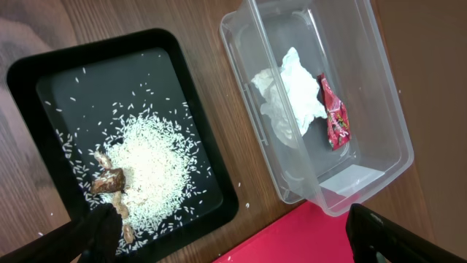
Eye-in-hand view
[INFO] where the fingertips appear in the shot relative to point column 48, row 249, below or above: above
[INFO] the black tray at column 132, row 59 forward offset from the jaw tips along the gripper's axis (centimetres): 26
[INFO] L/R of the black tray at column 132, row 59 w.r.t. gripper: left
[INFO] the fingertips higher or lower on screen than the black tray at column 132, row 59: lower
